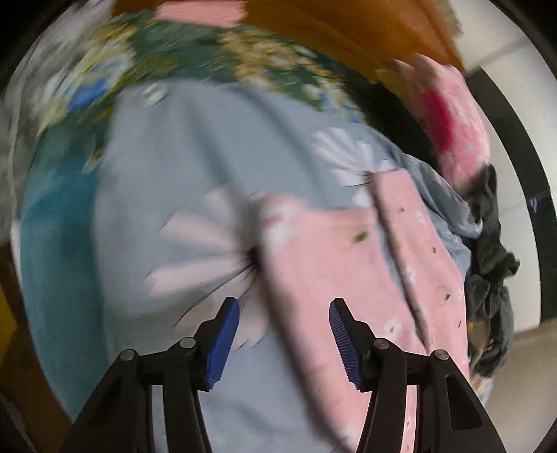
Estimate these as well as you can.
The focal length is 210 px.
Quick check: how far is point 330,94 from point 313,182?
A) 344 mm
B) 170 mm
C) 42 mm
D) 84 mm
A
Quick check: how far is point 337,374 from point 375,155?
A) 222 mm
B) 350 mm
B
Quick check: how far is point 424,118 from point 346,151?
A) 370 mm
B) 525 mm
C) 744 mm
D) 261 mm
A
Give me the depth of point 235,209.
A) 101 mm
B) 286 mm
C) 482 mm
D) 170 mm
D
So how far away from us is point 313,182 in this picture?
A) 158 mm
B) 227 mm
B
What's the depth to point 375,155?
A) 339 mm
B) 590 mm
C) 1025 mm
A
